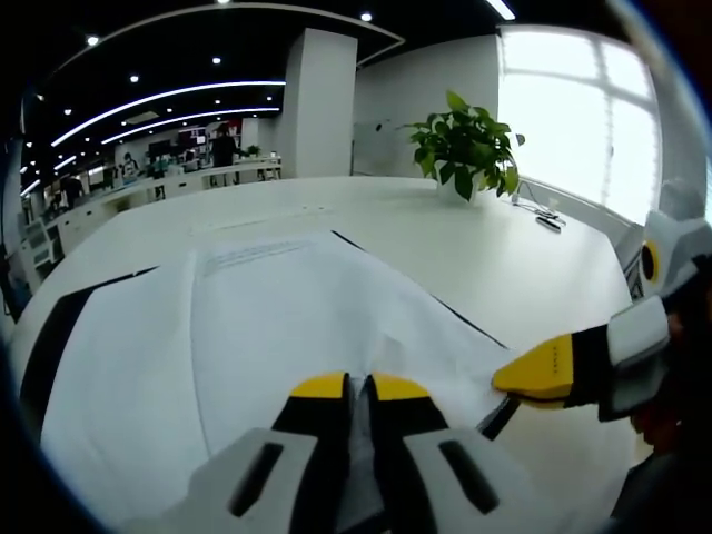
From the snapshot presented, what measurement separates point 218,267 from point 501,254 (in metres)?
0.39

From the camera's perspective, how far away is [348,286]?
0.19m

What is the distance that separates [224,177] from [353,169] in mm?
2451

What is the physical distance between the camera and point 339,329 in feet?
0.48

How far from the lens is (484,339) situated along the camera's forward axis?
0.14 m

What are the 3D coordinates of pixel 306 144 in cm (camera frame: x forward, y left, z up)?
(238.2, 59.6, 140.5)

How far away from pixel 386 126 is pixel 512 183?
8.867ft

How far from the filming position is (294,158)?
2429 mm

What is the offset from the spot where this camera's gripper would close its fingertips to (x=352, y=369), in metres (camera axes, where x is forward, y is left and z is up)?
(0.001, 0.007, 0.003)

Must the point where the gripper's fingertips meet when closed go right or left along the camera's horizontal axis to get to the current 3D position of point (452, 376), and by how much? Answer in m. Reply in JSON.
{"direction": "right", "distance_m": 0.049}

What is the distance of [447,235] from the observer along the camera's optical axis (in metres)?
0.38

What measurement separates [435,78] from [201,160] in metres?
4.10

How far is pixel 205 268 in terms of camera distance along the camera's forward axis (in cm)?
20.5

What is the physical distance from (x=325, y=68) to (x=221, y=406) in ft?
10.14

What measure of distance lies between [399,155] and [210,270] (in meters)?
3.04

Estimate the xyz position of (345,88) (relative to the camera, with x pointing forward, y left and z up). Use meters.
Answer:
(2.261, 0.160, 2.182)

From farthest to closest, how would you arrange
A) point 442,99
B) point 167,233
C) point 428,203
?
1. point 442,99
2. point 428,203
3. point 167,233

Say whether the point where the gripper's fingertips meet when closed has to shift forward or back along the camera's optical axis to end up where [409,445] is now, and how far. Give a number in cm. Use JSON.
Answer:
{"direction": "back", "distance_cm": 6.1}

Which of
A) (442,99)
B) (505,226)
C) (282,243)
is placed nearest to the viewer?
(282,243)

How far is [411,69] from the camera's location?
7.503 ft

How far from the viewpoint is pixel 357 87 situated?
127.23 inches

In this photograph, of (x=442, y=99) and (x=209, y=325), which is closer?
(x=209, y=325)

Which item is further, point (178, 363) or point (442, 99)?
point (442, 99)

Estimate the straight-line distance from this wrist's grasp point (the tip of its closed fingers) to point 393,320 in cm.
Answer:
5.0

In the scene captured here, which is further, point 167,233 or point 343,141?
point 343,141

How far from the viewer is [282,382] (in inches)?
4.26

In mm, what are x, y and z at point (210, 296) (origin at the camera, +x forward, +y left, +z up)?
(166, 123, -25)
